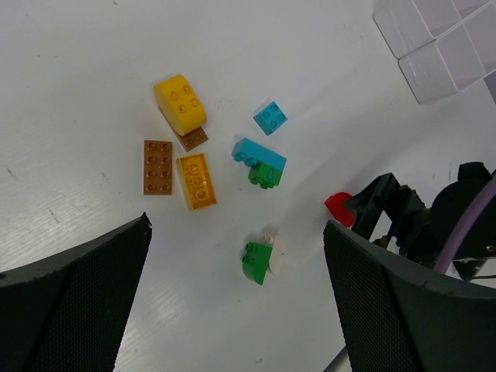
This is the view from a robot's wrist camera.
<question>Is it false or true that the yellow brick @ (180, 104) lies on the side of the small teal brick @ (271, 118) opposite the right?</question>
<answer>True.</answer>
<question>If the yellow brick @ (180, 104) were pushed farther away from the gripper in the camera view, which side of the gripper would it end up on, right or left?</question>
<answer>Left.</answer>
